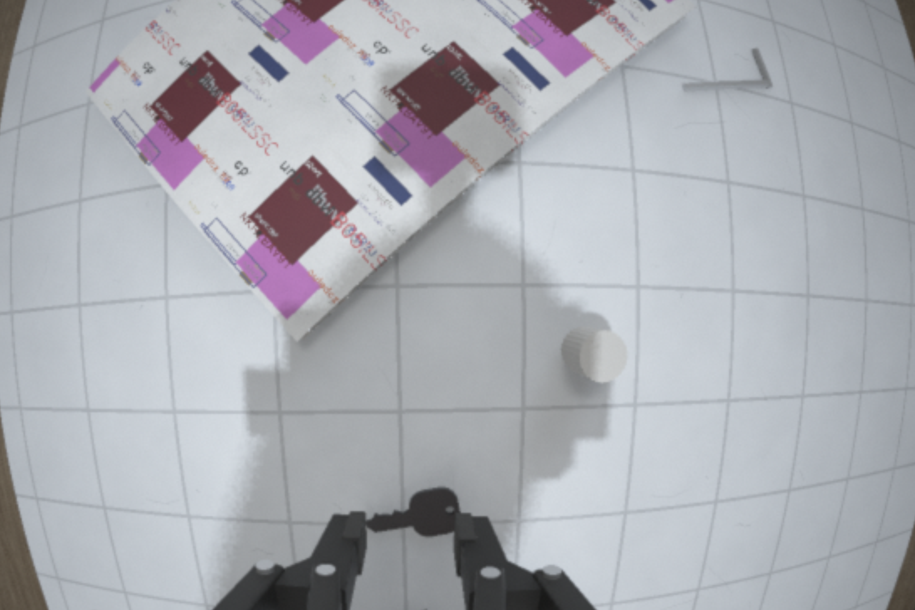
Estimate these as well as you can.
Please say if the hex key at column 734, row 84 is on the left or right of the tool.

Right

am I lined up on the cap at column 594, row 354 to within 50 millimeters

No

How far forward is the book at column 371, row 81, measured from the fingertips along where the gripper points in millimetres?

59 millimeters

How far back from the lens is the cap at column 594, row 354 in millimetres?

178 millimeters

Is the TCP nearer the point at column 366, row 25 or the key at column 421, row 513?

The key at column 421, row 513

